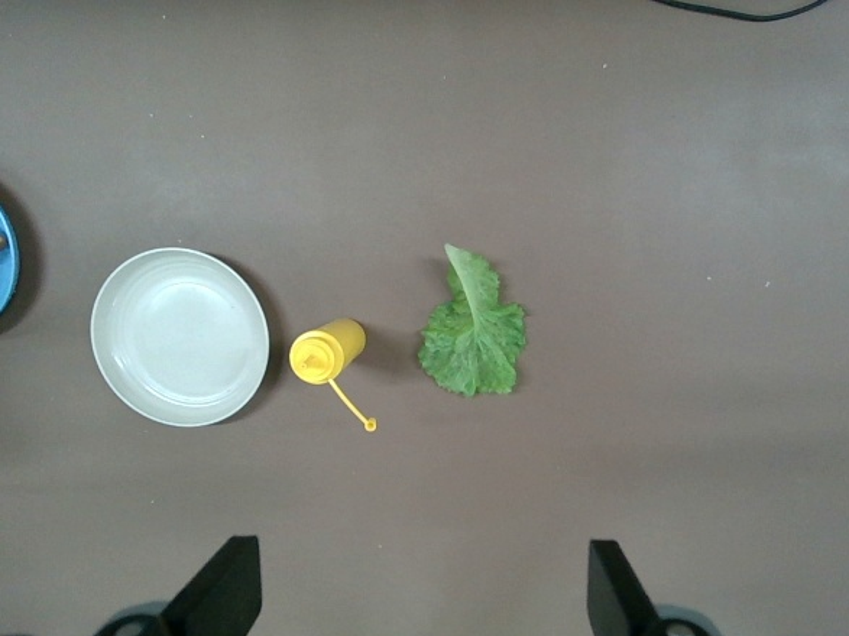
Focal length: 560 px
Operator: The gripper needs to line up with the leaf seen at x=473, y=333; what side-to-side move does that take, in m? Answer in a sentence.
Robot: The left-right offset of the leaf seen at x=473, y=333 with respect to the end effector is 0.023 m right.
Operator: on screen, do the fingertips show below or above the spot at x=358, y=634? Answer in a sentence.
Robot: In the camera image, the fingertips are above the spot at x=358, y=634.
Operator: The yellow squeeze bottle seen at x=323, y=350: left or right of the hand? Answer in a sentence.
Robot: To line up with the yellow squeeze bottle seen at x=323, y=350, the gripper must shift left.
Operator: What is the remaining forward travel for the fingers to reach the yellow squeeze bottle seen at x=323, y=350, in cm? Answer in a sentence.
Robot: The remaining forward travel before the fingers are even with the yellow squeeze bottle seen at x=323, y=350 is 32.5 cm.
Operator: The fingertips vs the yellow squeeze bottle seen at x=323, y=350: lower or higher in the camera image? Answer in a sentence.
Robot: In the camera image, the fingertips appear lower than the yellow squeeze bottle seen at x=323, y=350.
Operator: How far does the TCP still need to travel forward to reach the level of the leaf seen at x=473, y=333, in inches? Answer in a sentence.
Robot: Measured along the approach axis, the fingertips are short of the leaf seen at x=473, y=333 by 17.6 in.
